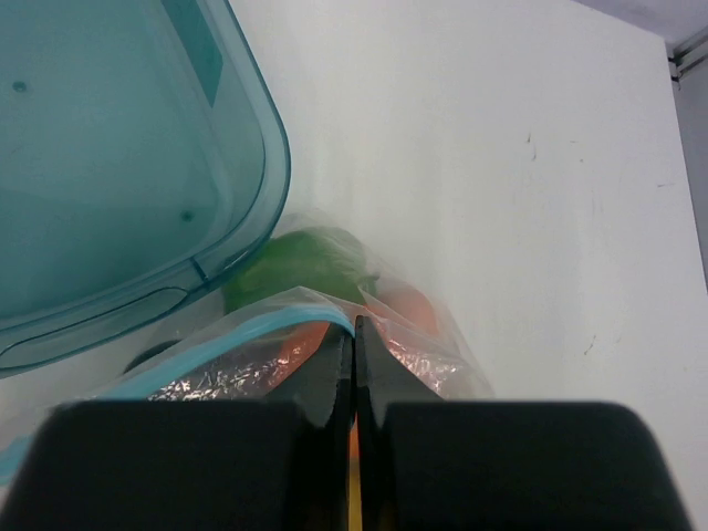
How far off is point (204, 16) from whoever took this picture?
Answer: Depth: 26.1 centimeters.
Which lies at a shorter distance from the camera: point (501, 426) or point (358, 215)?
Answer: Point (501, 426) sits closer.
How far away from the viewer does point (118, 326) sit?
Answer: Estimated at 20.7 centimeters.
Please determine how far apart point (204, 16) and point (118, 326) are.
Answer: About 19.1 centimeters, straight-line.
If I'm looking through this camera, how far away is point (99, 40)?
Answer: I'd estimate 30.8 centimeters.
